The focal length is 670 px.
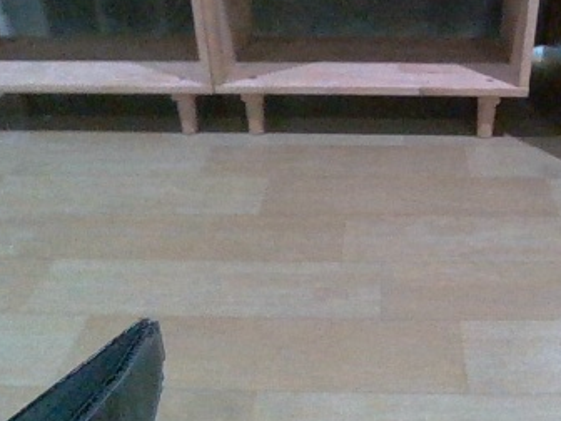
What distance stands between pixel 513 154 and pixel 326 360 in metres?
0.591

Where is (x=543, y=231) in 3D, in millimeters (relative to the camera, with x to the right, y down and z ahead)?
(412, 33, 999)

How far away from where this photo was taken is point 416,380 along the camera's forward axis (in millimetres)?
789

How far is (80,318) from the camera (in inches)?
36.75

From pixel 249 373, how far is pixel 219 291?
162 mm

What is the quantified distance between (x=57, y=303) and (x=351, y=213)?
1.481 ft

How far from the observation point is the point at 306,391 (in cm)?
79.3

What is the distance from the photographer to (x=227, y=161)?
1249 millimetres

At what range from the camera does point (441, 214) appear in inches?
41.54

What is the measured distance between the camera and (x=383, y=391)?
2.560 ft

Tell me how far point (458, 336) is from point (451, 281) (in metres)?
0.109

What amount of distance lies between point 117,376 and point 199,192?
3.574ft

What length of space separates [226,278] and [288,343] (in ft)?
0.530

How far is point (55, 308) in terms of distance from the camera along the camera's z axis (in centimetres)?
95.4

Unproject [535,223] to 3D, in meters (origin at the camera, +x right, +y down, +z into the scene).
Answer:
(0.405, 0.020, 1.015)

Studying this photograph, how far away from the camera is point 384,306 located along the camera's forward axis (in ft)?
2.964

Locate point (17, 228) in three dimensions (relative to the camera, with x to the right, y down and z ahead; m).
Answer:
(-0.413, 0.027, 1.125)

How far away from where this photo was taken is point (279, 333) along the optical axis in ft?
2.895
